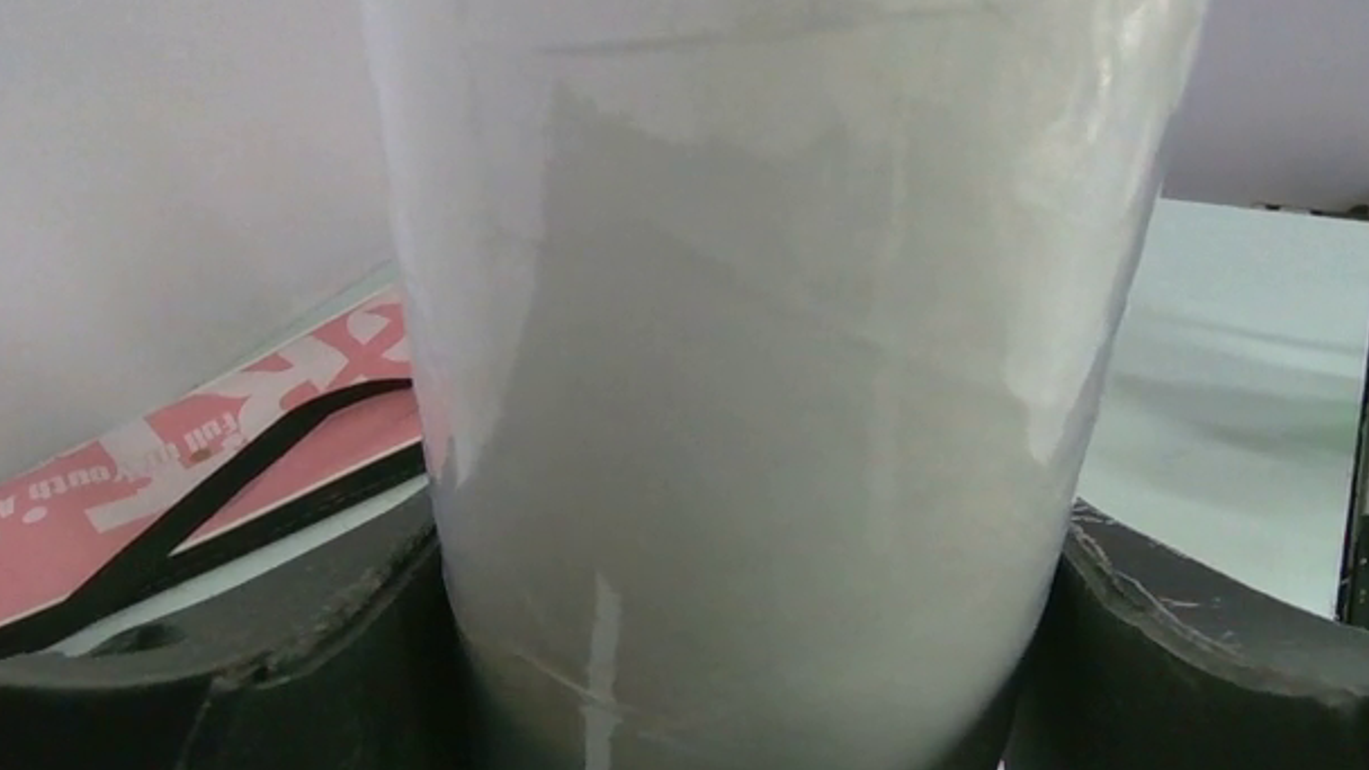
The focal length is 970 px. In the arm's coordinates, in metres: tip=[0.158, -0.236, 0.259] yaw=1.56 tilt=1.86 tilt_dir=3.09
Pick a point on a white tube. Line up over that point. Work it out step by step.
White tube: at (780, 32)
Going straight down, the gripper lands: below the image
Error right in the image: about 0.014 m
Error up in the image: about -0.058 m (measured in the arm's xy plane; from this camera angle, the point appears above the landing spot)
Image right, in the arm's axes = (cos(yaw), sin(yaw)) = (cos(1.56), sin(1.56)) = (0.011, 1.000)
Image up, in the arm's axes = (-sin(yaw), cos(yaw)) = (-1.000, 0.011)
Move = error right * image right + error up * image up = 0.014 * (0.011, 1.000) + (-0.058) * (-1.000, 0.011) = (0.058, 0.013) m
New position = tip + move = (0.158, -0.236) + (0.058, 0.013) = (0.216, -0.223) m
Length of the move = sqrt(0.058^2 + 0.013^2) = 0.059 m
Lined up before the move (within 0.02 m)? 0.059 >= 0.02, so no
